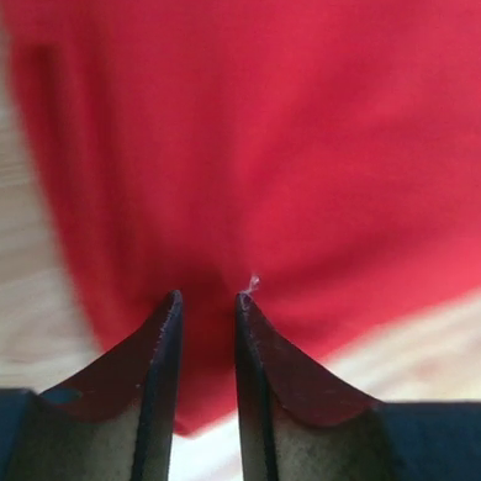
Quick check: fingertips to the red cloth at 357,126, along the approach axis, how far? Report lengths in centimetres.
~7.1 centimetres
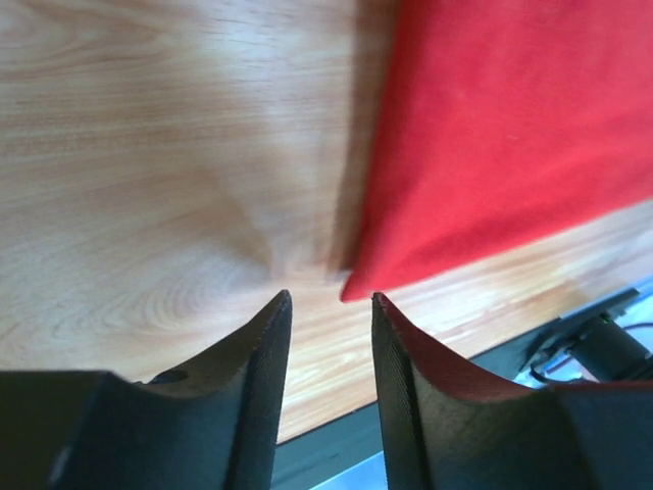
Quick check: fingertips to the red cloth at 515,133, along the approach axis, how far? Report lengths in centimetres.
~5.6 centimetres
